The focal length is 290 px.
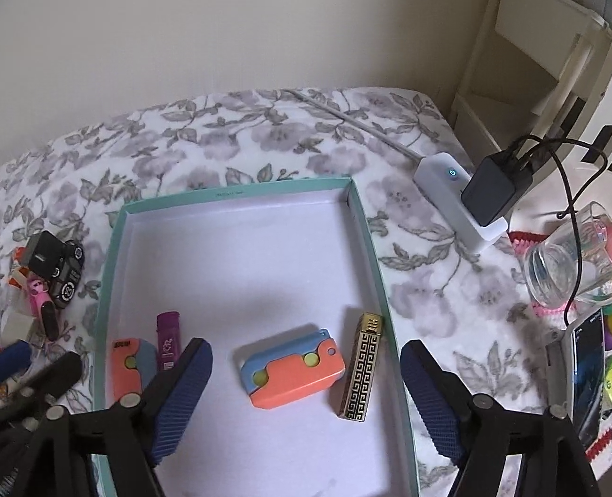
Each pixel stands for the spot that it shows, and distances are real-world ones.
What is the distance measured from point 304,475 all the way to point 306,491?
14 millimetres

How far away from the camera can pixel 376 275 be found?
0.719 feet

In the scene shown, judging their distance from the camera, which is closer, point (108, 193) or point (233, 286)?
point (233, 286)

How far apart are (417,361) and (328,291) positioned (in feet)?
0.480

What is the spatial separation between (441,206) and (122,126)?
1.514 feet

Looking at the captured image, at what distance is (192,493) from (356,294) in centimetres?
21.2

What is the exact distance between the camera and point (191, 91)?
38.6cm

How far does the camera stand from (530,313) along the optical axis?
0.751ft

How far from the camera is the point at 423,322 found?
0.225m

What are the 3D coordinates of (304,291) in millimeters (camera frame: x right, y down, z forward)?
(-1, 35, 235)

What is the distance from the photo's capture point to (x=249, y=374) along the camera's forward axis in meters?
0.181

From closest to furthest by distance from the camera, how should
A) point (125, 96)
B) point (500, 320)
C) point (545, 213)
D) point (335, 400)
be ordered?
point (335, 400)
point (500, 320)
point (545, 213)
point (125, 96)

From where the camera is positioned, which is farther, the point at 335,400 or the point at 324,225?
the point at 324,225

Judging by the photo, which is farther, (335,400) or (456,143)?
(456,143)

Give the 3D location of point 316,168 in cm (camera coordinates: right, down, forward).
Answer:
(1.1, -8.7, 30.9)

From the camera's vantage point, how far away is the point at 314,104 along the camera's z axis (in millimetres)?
375

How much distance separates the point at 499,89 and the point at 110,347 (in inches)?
27.71

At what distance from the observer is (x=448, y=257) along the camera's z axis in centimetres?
25.8

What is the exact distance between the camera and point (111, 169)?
309 mm

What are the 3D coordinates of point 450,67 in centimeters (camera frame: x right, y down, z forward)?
(25.5, -32.4, 39.3)

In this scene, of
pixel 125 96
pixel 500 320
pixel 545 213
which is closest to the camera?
pixel 500 320

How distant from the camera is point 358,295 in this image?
23.5 centimetres

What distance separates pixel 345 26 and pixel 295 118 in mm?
178
